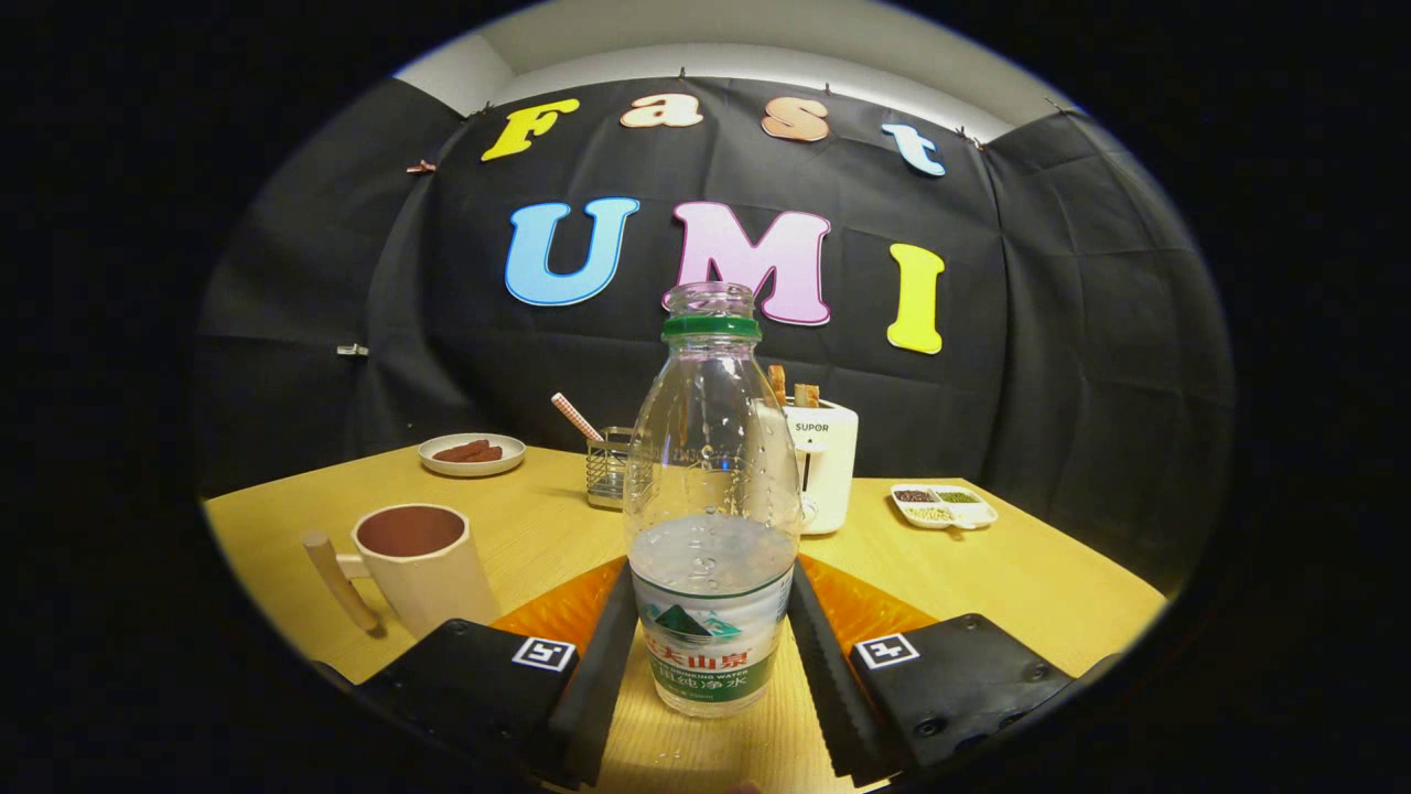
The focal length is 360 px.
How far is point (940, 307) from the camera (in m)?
0.679
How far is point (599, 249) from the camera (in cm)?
67.4
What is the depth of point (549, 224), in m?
0.667
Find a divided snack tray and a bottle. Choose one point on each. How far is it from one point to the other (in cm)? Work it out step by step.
Divided snack tray: at (938, 505), depth ≈ 42.4 cm
Bottle: at (712, 505), depth ≈ 10.1 cm
Gap across the image ≈ 33.8 cm
Depth gap = 42.4 - 10.1 = 32.3 cm
Distance = √(gap across the image² + depth gap²) = √(33.8² + 32.3²) = 46.8 cm
